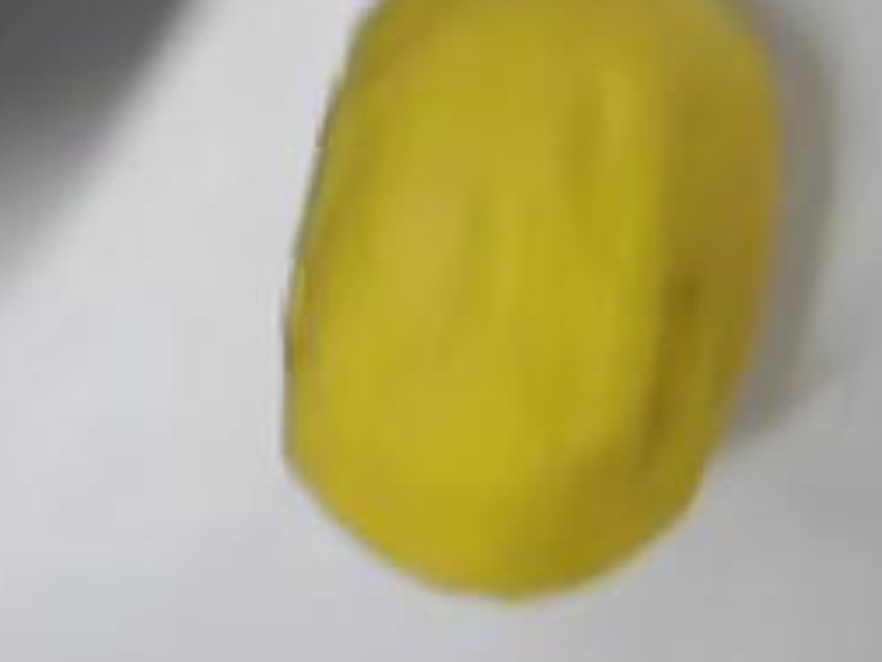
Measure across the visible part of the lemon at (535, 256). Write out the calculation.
Actual span ≈ 5.0 cm
Endpoints: (305, 205), (769, 308)
Apparent span = sqrt((769 - 305)^2 + (308 - 205)^2) = 475 px
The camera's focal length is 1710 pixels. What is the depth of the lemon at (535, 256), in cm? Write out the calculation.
Depth = focal length * actual span / apparent span = 1710 * 5.0 / 475 = 18.0 cm
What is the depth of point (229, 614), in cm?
23.3
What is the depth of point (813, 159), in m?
0.197
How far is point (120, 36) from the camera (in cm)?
21.1
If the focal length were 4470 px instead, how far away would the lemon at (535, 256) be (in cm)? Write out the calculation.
Depth = focal length * actual span / apparent span = 4470 * 5.0 / 475 = 47.1 cm
